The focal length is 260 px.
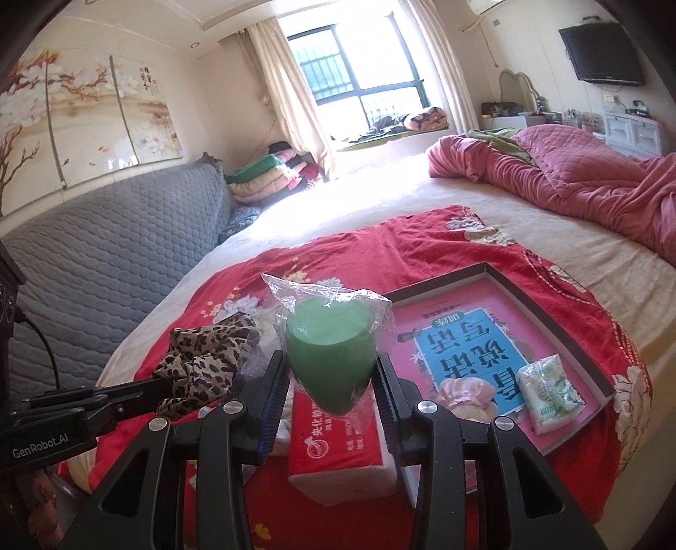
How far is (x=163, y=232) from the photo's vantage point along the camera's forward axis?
1.02 meters

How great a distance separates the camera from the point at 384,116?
9.801 ft

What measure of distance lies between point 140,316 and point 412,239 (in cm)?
92.2

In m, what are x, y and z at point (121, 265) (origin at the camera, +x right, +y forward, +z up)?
(-0.790, 0.735, 0.090)

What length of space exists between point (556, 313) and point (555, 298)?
3.5cm

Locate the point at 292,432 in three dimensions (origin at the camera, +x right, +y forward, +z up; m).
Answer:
(-0.033, 0.184, -0.113)

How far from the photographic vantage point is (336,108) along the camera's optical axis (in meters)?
2.92

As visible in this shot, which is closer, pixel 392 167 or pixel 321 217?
pixel 321 217

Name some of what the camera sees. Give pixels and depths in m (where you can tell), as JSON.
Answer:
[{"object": "red-and-white tissue pack", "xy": [338, 449], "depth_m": 0.160}, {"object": "small white-green packet", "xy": [549, 389]}, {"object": "shallow box", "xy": [519, 310], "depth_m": 0.297}, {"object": "pink pouch", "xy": [465, 394], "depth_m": 0.207}]

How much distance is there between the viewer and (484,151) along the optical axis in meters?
0.77

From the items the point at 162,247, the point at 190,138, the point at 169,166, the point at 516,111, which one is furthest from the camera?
the point at 516,111

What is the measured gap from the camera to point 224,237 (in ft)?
4.64

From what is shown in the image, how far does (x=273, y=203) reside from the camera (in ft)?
6.02

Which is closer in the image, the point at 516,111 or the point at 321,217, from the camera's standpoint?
the point at 321,217

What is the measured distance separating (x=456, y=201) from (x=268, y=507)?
2.881 ft

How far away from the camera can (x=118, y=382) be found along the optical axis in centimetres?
45.6

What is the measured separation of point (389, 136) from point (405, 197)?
2205 mm

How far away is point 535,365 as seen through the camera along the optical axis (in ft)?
0.66
